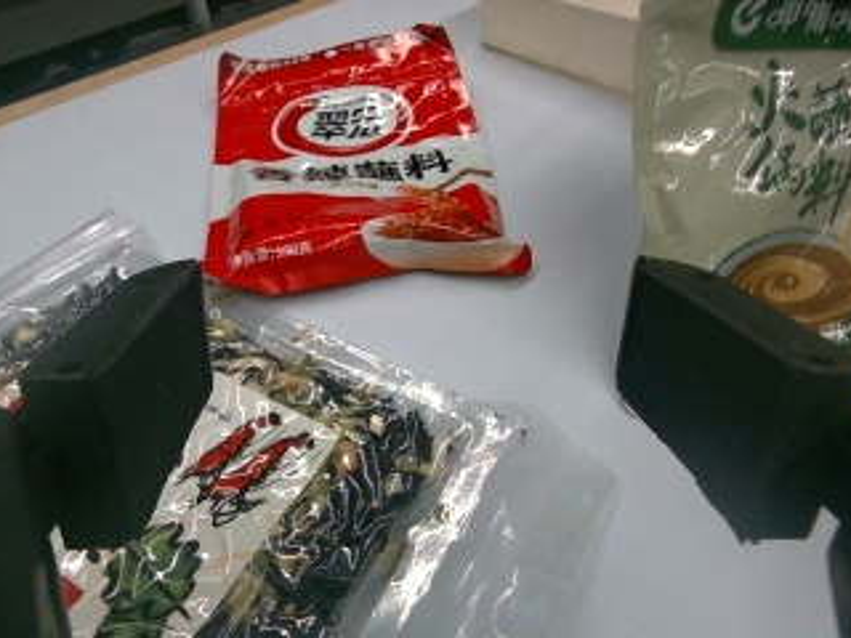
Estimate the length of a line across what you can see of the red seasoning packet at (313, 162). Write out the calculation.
True size ≈ 15.4 cm
Edges: (214, 170), (482, 149)
Size in pixels = √((482 − 214)² + (170 − 149)²) = 269 px
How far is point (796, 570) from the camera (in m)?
0.18
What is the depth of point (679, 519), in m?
0.19
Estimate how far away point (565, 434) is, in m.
0.21
